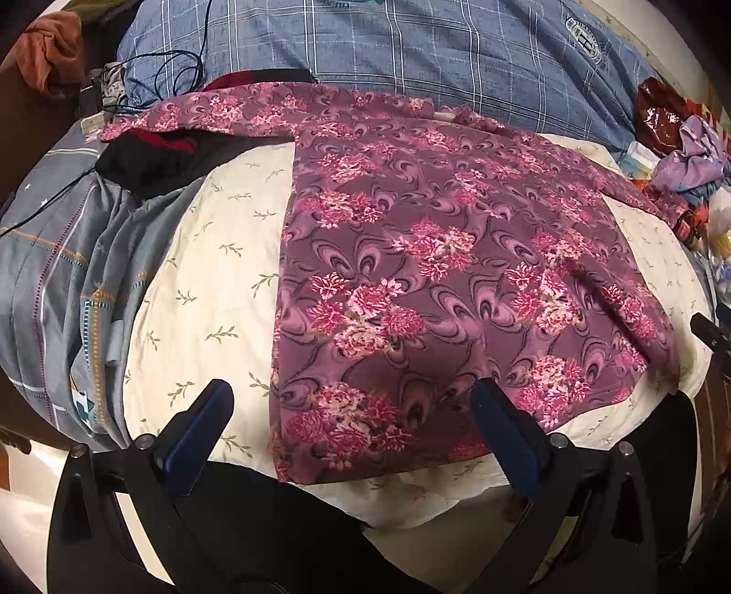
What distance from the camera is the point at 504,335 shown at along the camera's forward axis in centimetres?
17.1

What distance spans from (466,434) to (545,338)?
8.8 centimetres

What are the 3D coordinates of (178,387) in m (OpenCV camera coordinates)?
(-0.119, 0.061, 0.159)

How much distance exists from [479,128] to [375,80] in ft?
0.637

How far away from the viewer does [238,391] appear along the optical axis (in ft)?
0.522

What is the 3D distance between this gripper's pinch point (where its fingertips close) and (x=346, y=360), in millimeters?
33

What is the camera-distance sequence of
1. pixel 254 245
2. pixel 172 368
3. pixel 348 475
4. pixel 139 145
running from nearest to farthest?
pixel 348 475 < pixel 172 368 < pixel 254 245 < pixel 139 145

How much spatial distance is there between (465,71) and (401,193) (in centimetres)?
37.1

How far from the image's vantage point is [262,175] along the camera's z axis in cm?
27.8

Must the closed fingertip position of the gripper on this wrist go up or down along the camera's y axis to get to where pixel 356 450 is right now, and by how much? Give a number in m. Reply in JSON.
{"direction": "down", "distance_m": 0.051}

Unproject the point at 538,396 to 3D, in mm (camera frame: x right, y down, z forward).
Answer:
(128, 67, 151)

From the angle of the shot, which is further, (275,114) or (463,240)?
(275,114)

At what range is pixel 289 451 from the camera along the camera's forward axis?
0.138 m

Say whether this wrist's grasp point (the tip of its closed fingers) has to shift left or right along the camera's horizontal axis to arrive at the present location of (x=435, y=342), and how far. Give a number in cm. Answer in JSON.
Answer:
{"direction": "right", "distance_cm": 5.3}

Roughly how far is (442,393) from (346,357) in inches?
2.47

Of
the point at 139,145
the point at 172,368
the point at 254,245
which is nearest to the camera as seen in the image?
the point at 172,368

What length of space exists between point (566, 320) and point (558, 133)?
51.1cm

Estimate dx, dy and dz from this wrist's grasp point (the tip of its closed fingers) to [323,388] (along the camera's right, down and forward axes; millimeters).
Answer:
(-16, 17, 25)

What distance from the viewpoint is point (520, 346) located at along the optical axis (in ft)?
0.548

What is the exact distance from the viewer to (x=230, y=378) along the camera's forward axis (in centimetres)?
16.3

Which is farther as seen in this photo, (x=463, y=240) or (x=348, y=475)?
(x=463, y=240)

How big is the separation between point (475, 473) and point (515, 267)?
0.153m

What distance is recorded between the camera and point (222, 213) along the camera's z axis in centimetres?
24.3

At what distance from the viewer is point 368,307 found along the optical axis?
0.588ft

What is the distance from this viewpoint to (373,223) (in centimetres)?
21.4

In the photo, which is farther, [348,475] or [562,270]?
[562,270]

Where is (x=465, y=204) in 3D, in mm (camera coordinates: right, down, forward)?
(100, -81, 220)
